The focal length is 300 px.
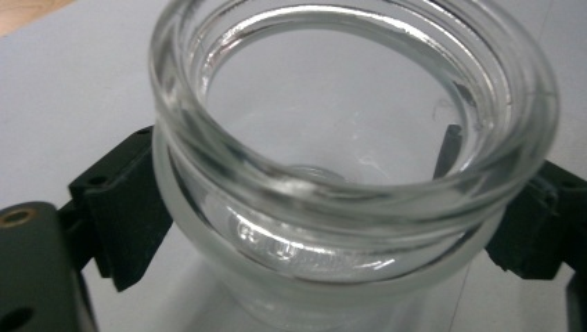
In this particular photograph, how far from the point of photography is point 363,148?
155 millimetres

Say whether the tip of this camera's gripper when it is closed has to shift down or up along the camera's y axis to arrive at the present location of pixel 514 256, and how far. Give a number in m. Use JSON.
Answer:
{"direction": "down", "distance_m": 0.027}

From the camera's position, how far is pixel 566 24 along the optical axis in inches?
9.43

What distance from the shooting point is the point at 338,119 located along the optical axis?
16.5cm

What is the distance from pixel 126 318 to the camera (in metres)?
0.113

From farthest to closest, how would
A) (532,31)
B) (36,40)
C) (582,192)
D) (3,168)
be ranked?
(532,31) > (36,40) > (3,168) > (582,192)

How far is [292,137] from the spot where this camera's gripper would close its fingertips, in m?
0.051

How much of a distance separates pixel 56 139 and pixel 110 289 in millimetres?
89

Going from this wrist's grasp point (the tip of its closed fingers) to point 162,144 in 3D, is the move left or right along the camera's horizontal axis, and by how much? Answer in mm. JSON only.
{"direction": "left", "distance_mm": 41}

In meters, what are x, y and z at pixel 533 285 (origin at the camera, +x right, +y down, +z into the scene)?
(0.103, 0.051, 0.128)

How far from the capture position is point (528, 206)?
2.67 inches

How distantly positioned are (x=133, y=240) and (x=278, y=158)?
3.31 inches

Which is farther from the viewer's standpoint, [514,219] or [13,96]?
[13,96]

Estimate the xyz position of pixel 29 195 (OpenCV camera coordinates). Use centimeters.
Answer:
(-12.2, 1.4, 13.8)

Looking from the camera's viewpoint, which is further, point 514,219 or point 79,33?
point 79,33

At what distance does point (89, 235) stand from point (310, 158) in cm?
10.1

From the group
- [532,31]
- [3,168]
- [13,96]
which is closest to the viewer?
[3,168]

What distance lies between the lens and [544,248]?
6.8 centimetres

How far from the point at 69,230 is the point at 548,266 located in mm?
106

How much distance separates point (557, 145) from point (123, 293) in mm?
232

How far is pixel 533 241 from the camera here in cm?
6.7

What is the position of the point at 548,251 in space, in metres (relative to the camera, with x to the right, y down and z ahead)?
(0.058, 0.019, 0.068)

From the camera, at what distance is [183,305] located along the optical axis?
0.117m

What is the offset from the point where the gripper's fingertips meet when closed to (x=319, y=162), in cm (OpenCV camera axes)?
(0.8, 0.3, 4.0)

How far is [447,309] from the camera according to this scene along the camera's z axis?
121 mm

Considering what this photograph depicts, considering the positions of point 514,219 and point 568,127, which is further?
point 568,127

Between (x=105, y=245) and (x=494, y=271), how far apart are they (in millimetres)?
147
